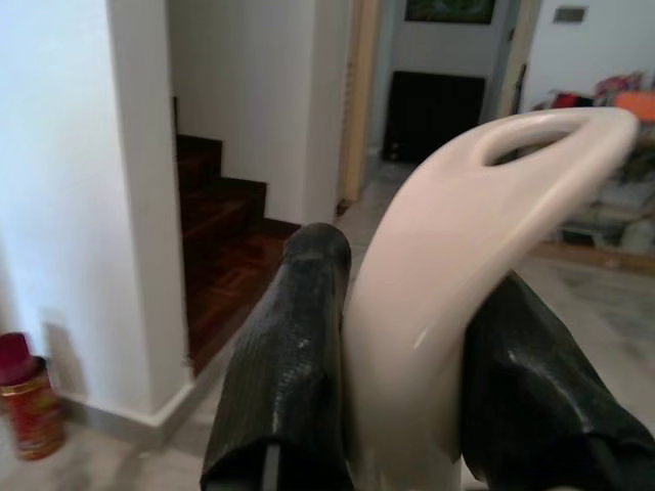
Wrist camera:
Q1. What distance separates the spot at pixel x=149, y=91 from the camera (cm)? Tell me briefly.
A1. 82.6 cm, roughly.

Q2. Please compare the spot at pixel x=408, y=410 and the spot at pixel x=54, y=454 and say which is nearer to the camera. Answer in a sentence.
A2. The nearer one is the spot at pixel x=408, y=410.

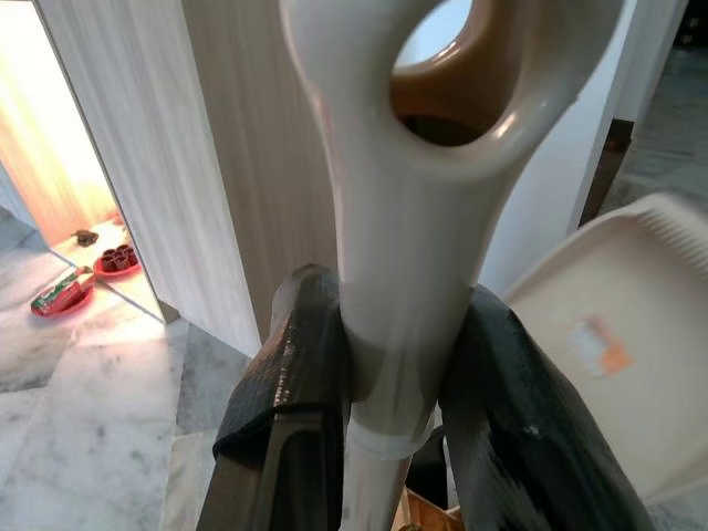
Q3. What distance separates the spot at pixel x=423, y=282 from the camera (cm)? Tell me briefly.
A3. 6.4 cm, roughly.

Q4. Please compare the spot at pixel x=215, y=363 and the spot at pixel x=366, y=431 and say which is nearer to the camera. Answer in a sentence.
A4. The nearer one is the spot at pixel x=366, y=431.

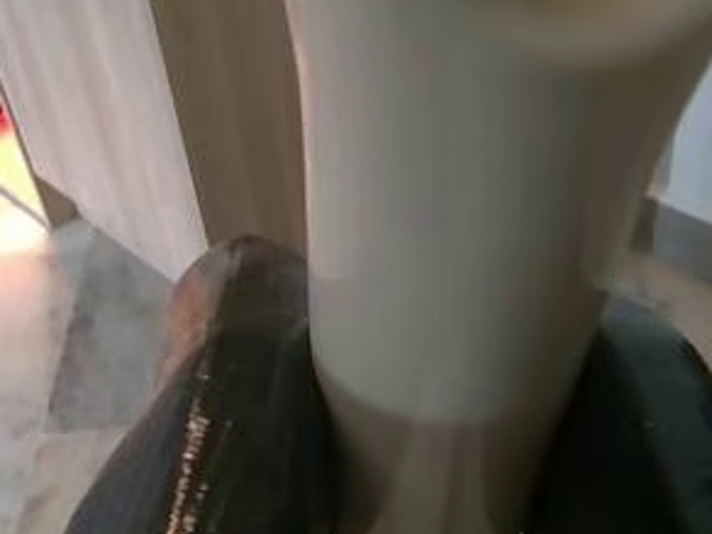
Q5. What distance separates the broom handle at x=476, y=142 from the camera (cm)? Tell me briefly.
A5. 5.7 cm, roughly.

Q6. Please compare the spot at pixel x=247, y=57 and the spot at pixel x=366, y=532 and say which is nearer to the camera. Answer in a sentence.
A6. The nearer one is the spot at pixel x=366, y=532.

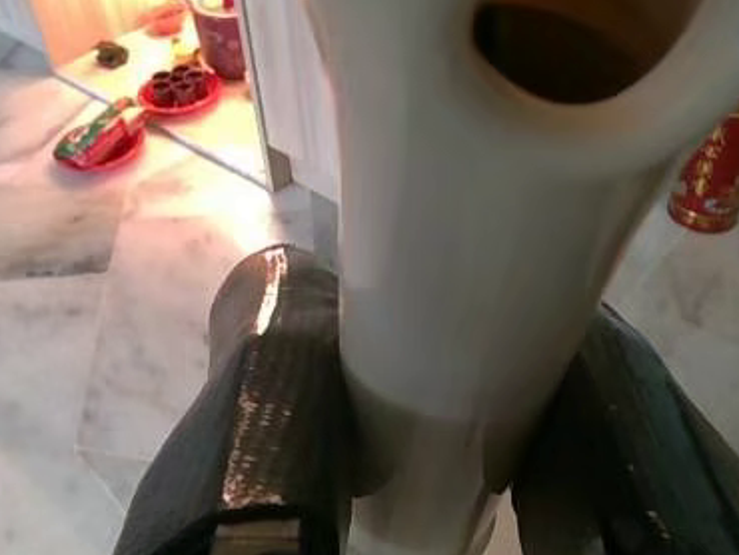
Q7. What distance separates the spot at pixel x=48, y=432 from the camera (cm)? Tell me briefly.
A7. 106.1 cm, roughly.

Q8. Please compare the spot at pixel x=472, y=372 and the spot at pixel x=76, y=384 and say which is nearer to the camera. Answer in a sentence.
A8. The nearer one is the spot at pixel x=472, y=372.

